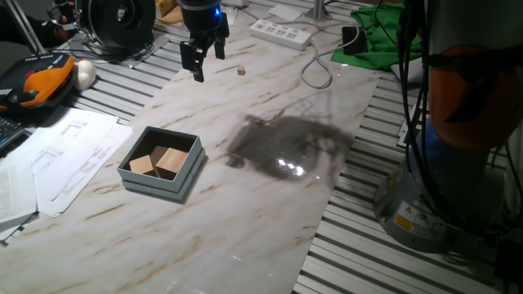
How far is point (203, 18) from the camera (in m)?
0.712
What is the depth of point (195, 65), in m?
0.758
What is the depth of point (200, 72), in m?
0.791
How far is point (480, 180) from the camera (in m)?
0.660
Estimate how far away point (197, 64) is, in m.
0.772
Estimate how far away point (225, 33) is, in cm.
83.2
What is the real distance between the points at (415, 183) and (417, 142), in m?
0.076
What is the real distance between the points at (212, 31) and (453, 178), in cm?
53.9
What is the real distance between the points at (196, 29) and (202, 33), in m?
0.019
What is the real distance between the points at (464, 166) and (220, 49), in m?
0.549
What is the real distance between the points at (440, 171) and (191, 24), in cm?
53.3
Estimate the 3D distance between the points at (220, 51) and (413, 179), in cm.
49.2
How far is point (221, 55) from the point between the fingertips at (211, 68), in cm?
4.3
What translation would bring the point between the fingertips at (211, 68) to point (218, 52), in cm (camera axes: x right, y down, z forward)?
1.5, -3.9, 1.6
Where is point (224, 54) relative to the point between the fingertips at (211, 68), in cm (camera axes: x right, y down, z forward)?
2.8, -3.4, 1.3
